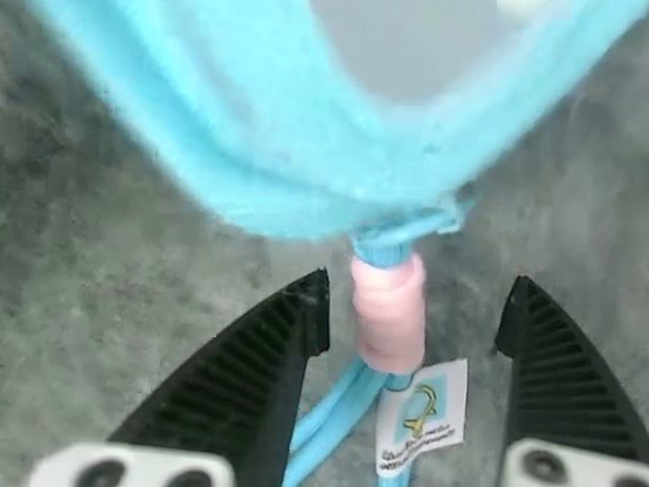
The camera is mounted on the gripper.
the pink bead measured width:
1.6 cm
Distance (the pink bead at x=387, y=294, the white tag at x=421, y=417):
5.4 cm
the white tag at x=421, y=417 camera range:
15.5 cm
